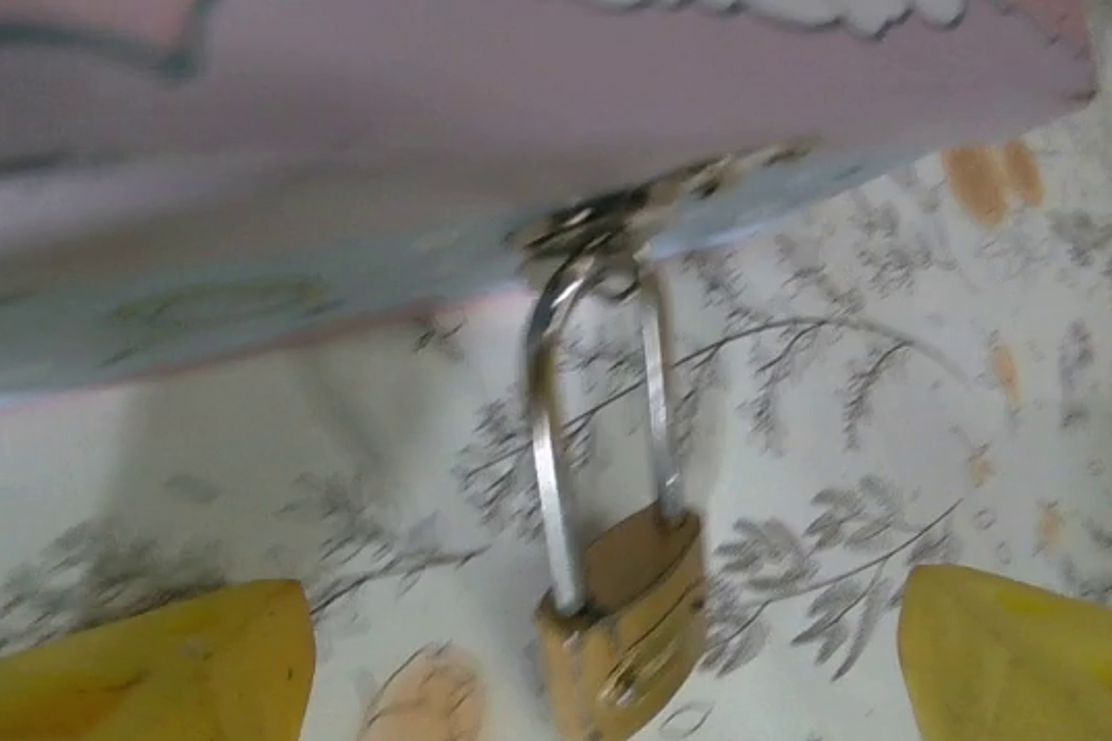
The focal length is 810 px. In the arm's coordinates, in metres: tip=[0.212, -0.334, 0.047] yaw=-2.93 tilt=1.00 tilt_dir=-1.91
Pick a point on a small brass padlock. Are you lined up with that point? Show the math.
Small brass padlock: pixel (625, 617)
Going straight down, the gripper lands at: (528, 613)
Offset right in the picture ≈ 0.012 m
Offset up in the picture ≈ -0.001 m
Picture right, in the arm's axes = (cos(yaw), sin(yaw)) = (cos(-2.93), sin(-2.93)) = (-0.978, -0.210)
Picture up, in the arm's axes = (-sin(yaw), cos(yaw)) = (0.210, -0.978)
Move = offset right × picture right + offset up × picture up = 0.012 × (-0.978, -0.210) + (-0.001) × (0.210, -0.978) = (-0.012, -0.002) m
Goal = tip + move = (0.212, -0.334) + (-0.012, -0.002) = (0.200, -0.336) m
Length of the move = √((-0.012)² + (-0.002)²) = 0.012 m
Lined up (within 0.02 m)? 0.012 < 0.02, so yes
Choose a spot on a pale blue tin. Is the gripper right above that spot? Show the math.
Pale blue tin: pixel (440, 67)
Going straight down, the gripper lands at: (528, 613)
Offset right in the picture ≈ -0.046 m
Offset up in the picture ≈ 0.029 m
Picture right, in the arm's axes = (cos(yaw), sin(yaw)) = (cos(-2.93), sin(-2.93)) = (-0.978, -0.210)
Picture up, in the arm's axes = (-sin(yaw), cos(yaw)) = (0.210, -0.978)
Move = offset right × picture right + offset up × picture up = -0.046 × (-0.978, -0.210) + 0.029 × (0.210, -0.978) = (0.051, -0.019) m
Goal = tip + move = (0.212, -0.334) + (0.051, -0.019) = (0.263, -0.353) m
Length of the move = √(0.051² + (-0.019)²) = 0.054 m
Lined up (within 0.02 m)? 0.054 ≥ 0.02, so no
